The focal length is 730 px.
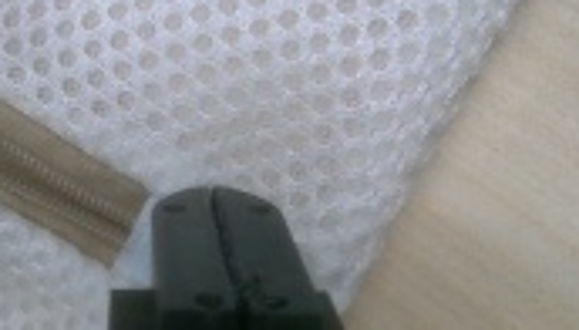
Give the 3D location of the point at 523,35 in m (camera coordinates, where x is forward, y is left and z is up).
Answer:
(0.114, -0.032, 0.018)

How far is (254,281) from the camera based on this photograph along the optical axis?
0.241 ft

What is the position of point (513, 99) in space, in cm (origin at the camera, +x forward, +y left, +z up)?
(11.3, -3.1, 0.9)

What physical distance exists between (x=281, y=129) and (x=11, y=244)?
1.77 inches

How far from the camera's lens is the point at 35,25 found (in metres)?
0.113

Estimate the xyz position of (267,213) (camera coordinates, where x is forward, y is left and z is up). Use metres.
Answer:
(0.088, 0.003, -0.006)

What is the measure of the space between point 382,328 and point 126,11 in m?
0.061

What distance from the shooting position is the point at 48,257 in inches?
4.26

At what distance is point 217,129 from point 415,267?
0.115 feet

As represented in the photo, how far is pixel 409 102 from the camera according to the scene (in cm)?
10.9

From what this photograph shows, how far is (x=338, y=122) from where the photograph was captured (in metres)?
0.109

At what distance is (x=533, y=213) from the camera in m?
0.111

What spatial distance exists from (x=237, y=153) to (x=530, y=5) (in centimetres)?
4.7

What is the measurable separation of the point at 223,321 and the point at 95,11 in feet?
0.205

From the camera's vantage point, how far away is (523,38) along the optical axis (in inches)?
4.47

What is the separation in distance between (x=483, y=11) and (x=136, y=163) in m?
0.054

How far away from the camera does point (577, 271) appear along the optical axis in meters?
0.110

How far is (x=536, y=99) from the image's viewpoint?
4.44 inches
